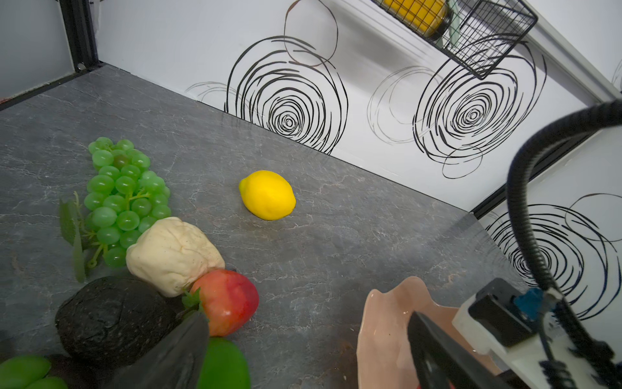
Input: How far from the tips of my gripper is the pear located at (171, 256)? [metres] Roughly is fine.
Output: 0.16 metres
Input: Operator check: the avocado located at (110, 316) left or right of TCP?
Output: left
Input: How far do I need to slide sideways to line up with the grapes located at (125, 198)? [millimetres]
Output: 196 millimetres left
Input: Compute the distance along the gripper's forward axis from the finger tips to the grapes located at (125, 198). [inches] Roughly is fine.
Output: 6 inches
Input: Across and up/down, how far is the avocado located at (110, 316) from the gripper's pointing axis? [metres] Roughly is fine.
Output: 0.14 metres left and 0.06 metres down
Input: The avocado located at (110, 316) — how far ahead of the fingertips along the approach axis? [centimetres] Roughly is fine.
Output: 5 centimetres
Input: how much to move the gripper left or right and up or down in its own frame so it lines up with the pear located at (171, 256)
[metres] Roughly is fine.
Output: 0.12 metres left and 0.04 metres down
